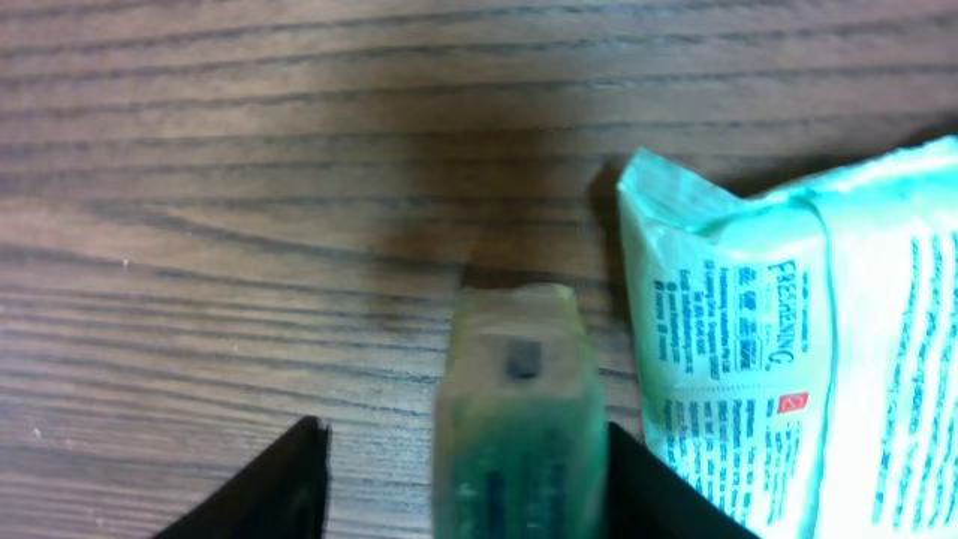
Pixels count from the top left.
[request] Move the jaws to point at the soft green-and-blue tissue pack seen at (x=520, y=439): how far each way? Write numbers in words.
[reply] One centimetre right, two centimetres up.
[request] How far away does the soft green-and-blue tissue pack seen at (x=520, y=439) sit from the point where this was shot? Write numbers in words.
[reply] Seven centimetres.
